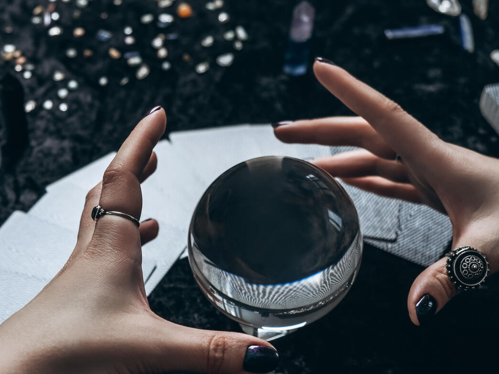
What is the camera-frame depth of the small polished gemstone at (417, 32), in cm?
65.0
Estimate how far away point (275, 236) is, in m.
0.420
